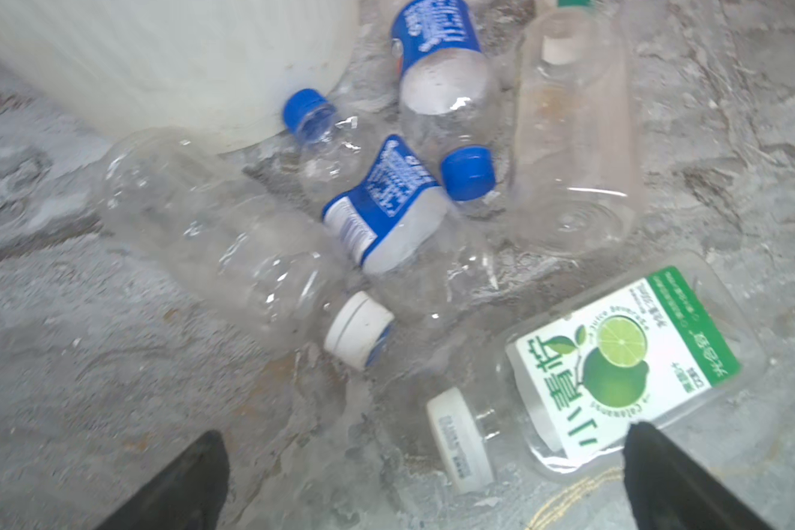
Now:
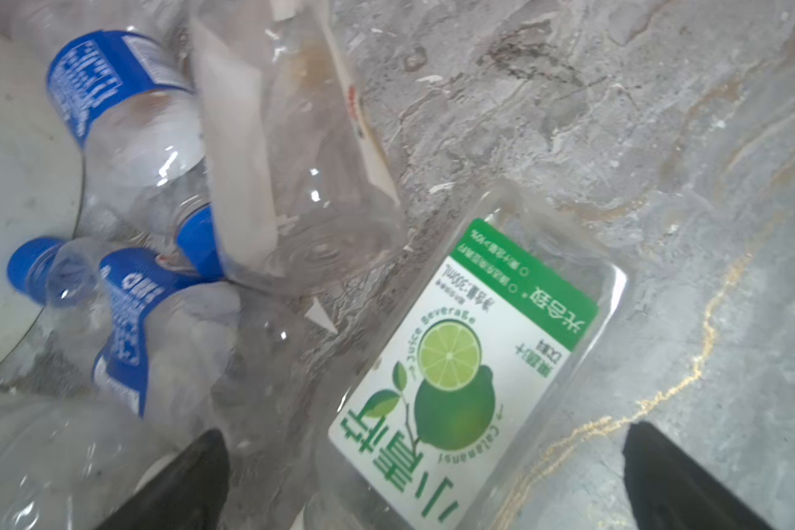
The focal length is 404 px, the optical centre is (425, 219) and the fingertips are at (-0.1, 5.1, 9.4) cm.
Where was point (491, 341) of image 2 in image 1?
[655, 349]
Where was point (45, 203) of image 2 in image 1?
[328, 70]
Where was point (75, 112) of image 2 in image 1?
[427, 35]
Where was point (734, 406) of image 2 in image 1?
[776, 507]
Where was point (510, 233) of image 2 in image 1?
[692, 288]
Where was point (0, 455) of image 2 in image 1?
[272, 216]
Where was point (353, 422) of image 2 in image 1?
[537, 345]
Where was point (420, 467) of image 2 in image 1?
[577, 402]
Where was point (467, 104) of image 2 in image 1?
[655, 194]
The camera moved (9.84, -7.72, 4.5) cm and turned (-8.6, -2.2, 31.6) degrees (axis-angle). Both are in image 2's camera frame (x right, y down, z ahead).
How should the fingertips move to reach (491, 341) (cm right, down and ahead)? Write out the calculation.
Same point in image 1: (655, 349)
Lens distortion: small
Corrected for the turn = (655, 349) rotated by (8.6, 2.2, -31.6) degrees = (691, 146)
Disparity in x = 691 - 491 = 200 px
Pixels from centre = 691 - 425 = 266 px
Depth = (focal length * move right - pixels from centre * move ahead) / disparity = (404 * 9.84 - 266 * 4.5) / 200 = (3975.36 - 1197) / 200 = 2778.36 / 200 = 13.9 cm
Right of the camera ≈ 2.3 cm
Down from the camera ≈ 3.9 cm
From the fingertips = (right, down, depth) - fingertips = (2.3, 3.9, 13.9) - (-0.1, 5.1, 9.4) = (2.4, -1.2, 4.5) cm
Would the fingertips close on that exact spot? no
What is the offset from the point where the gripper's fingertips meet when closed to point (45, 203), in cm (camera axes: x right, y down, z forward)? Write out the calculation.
Same point in image 1: (328, 70)
Lens distortion: small
Corrected for the turn = (328, 70) rotated by (8.6, 2.2, -31.6) degrees = (256, 77)
Disparity in x = 256 - 45 = 211 px
Pixels from centre = 256 - 425 = -169 px
Depth = (focal length * move right - pixels from centre * move ahead) / disparity = (404 * 9.84 - (-169) * 4.5) / 211 = (3975.36 - (-760.5)) / 211 = 4735.86 / 211 = 22.4 cm
Right of the camera = (x - centre x) * depth / focal length = (45 - 425) * 22.4 / 404 = -21.1 cm
Down from the camera = (y - centre y) * depth / focal length = (203 - 219) * 22.4 / 404 = -0.9 cm
From the fingertips = (right, down, depth) - fingertips = (-21.1, -0.9, 22.4) - (-0.1, 5.1, 9.4) = (-21.0, -6.0, 13.0) cm
Would the fingertips close on that exact spot? no
